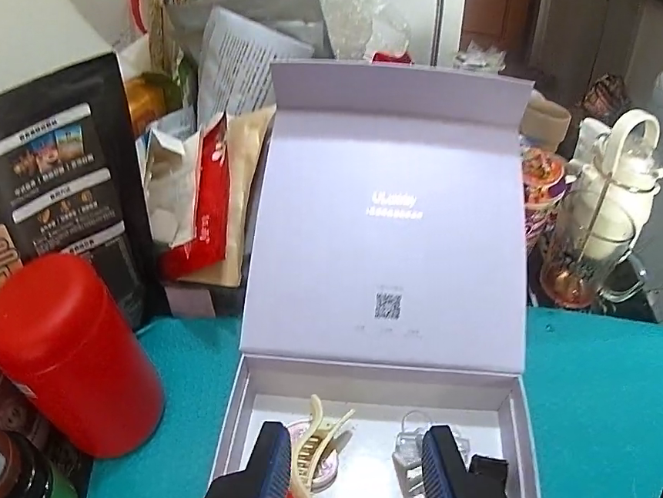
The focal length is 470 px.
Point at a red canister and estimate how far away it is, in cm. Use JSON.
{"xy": [60, 336], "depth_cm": 26.0}
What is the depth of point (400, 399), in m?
0.385
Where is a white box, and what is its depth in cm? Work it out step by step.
Pixel: (390, 200)
Edges: (241, 358), (520, 377)
Apparent span = √((520 − 241)² + (377 − 358)²) = 280 px
Physical span ≈ 21.9 cm
Depth = focal length × physical span ÷ apparent span = 470 × 21.9 ÷ 280 = 36.8 cm
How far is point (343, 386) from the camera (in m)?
0.377
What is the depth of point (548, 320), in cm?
44.9
